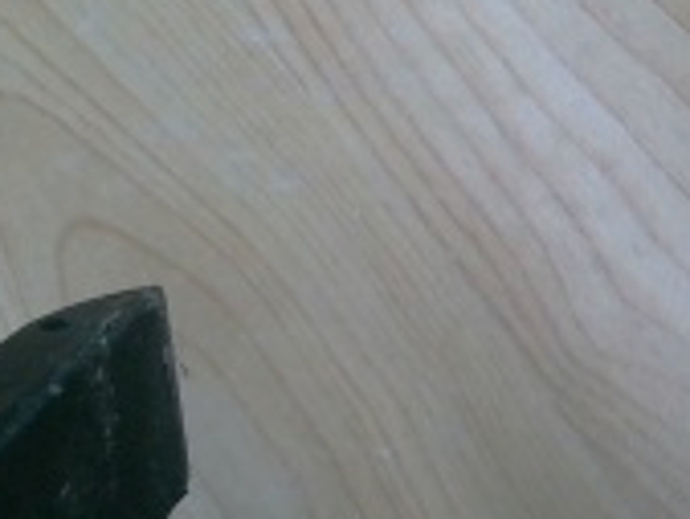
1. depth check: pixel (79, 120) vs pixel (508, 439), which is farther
Pixel (79, 120)
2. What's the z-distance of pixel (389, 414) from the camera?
0.137 m
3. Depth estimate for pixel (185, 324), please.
0.149 m
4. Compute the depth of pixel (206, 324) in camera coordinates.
0.148 m
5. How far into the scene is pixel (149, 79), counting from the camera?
0.162 m
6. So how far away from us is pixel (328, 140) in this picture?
0.151 m
